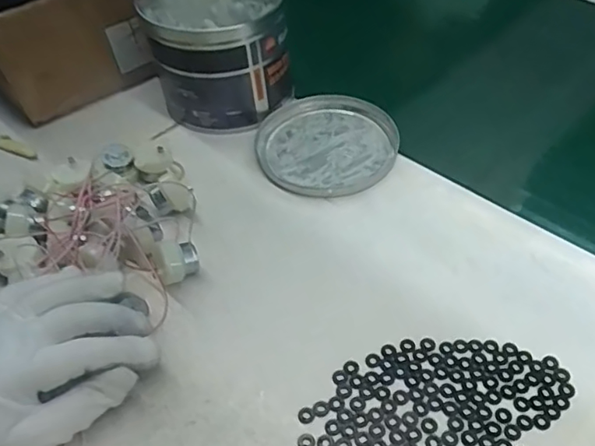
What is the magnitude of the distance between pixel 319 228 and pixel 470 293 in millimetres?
134

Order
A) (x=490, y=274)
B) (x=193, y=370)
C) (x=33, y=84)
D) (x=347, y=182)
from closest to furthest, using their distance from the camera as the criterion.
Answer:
(x=193, y=370), (x=490, y=274), (x=347, y=182), (x=33, y=84)

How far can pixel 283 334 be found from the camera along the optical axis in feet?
1.255

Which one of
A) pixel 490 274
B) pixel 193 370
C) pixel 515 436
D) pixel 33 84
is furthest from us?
pixel 33 84

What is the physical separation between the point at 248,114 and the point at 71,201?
0.180 meters

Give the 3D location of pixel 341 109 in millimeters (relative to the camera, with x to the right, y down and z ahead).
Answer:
(46, -112, 546)

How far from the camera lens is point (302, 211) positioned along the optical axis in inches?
18.25

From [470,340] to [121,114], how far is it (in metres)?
0.403

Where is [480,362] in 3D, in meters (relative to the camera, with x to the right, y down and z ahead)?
(0.124, 0.095, 0.345)

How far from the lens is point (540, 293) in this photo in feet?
1.258

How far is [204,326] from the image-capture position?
0.390 m

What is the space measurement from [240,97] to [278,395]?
11.19 inches

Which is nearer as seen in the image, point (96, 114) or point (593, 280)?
point (593, 280)

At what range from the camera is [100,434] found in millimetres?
335

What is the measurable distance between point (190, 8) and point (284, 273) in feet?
1.017

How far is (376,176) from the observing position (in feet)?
1.574

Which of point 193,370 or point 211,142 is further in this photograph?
point 211,142

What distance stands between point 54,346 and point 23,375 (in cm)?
2.2

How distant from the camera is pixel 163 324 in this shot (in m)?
0.388

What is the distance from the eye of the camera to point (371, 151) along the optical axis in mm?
502

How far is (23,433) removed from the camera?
1.011ft

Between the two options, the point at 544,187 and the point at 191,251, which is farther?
the point at 544,187

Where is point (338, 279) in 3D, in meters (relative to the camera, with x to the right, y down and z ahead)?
(0.032, 0.044, 0.406)
